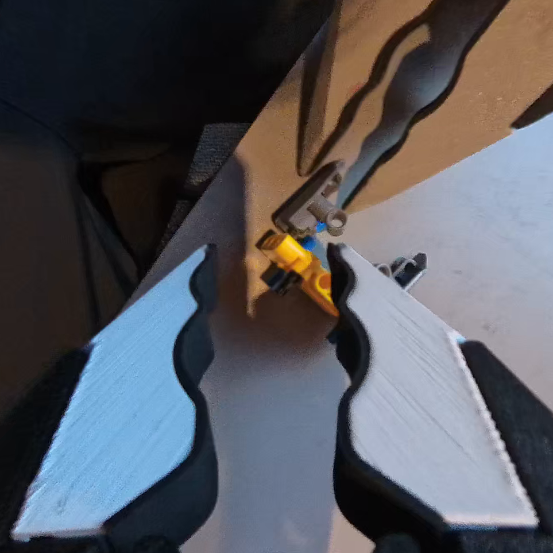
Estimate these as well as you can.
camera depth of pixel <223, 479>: 182 mm
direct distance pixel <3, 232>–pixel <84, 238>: 42 mm
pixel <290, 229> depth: 172 mm
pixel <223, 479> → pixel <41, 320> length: 149 mm
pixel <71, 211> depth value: 273 mm
